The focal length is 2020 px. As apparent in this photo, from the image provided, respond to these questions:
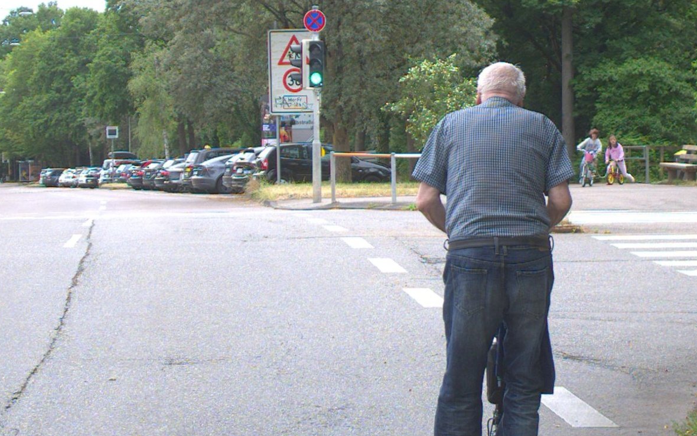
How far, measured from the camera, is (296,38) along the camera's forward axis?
48.0m

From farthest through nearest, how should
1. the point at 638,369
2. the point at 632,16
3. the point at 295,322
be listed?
the point at 632,16 → the point at 295,322 → the point at 638,369

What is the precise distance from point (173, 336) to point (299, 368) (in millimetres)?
1928

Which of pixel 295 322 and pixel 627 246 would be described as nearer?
pixel 295 322

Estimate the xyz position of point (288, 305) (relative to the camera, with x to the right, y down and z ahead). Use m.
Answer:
(-0.49, 0.72, 16.67)

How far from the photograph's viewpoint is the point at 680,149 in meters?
53.5

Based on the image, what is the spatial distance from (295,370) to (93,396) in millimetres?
1680

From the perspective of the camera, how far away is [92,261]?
2108 centimetres

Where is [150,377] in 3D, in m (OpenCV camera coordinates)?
(-1.22, 0.97, 12.45)

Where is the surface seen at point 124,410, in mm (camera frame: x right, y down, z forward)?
(-1212, 1039, 11009)

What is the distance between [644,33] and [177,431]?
4741 centimetres

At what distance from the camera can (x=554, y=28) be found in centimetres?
6225

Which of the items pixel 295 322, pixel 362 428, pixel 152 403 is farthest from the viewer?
pixel 295 322

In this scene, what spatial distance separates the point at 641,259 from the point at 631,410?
10.1 metres

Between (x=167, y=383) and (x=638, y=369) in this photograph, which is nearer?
(x=167, y=383)

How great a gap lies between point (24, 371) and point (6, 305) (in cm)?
400

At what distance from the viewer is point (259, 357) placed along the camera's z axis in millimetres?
13550

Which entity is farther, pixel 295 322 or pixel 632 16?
pixel 632 16

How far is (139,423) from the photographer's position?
34.7ft

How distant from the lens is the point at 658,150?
5360 centimetres

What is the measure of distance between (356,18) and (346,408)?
34828 mm

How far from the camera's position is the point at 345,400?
11453 millimetres

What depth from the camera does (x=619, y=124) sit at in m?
54.7
